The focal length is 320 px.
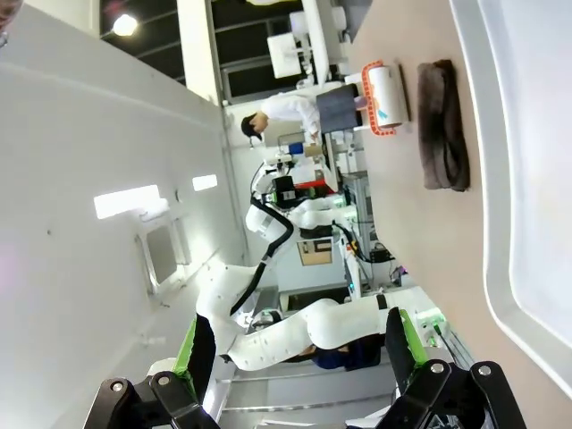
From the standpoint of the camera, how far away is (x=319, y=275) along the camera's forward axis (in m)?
5.739

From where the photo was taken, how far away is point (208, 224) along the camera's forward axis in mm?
4691

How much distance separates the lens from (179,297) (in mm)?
3268

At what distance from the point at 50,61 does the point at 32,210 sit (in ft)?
3.602

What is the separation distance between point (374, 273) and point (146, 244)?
2.022 metres

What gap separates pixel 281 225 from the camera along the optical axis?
0.949 meters

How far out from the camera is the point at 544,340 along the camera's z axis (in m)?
0.195

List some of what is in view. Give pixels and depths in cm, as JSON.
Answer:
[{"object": "tray", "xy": [527, 161], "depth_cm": 22.5}]

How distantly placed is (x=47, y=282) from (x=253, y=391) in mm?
3177

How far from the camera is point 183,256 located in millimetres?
3629

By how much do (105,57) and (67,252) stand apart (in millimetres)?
1851

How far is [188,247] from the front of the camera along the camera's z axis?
382.9 cm

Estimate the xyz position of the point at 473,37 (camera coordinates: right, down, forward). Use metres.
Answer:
(0.177, -0.173, 0.237)

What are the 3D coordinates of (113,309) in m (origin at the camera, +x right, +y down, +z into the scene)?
(-1.297, 0.664, 2.145)

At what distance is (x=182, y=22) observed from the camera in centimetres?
542.9

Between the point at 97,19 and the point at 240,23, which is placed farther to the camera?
the point at 240,23

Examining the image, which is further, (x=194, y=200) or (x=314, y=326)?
(x=194, y=200)

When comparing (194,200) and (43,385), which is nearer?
(43,385)
